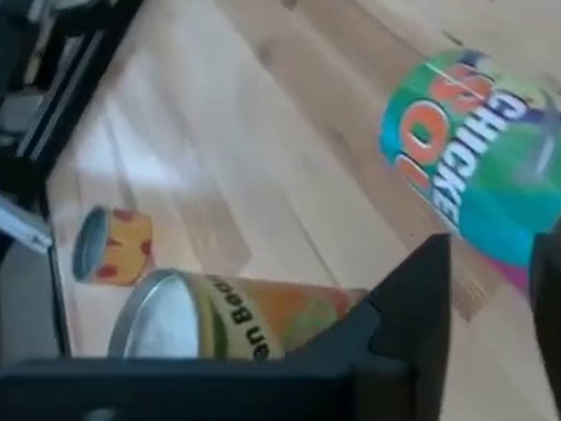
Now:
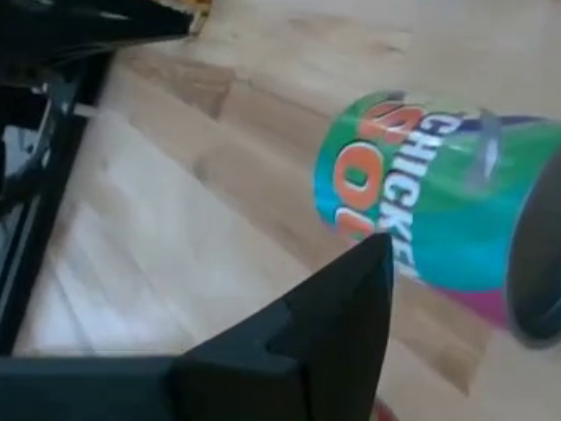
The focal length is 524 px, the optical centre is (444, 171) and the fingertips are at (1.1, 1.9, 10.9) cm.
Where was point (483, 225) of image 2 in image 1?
[526, 213]
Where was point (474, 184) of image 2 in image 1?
[525, 175]
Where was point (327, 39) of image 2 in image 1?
out of view
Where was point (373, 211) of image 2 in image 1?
[431, 168]
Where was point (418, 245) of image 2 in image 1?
[465, 211]
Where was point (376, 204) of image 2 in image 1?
[435, 164]
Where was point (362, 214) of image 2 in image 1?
[420, 167]
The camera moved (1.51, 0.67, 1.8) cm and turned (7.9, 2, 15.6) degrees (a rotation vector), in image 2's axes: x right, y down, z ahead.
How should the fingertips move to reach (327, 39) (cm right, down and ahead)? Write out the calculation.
Same point in image 1: out of view, so can't triangulate
Depth by eye ≈ 29.8 cm
Right of the camera = (x - centre x) * depth / focal length = (327 - 444) * 29.8 / 524 = -6.7 cm
Down from the camera = (y - centre y) * depth / focal length = (39 - 171) * 29.8 / 524 = -7.5 cm
Offset = (right, down, depth) - fingertips = (-6.7, -7.5, 29.8) - (1.1, 1.9, 10.9) = (-7.8, -9.4, 18.9) cm
If I closed now, would that point be between the fingertips? no
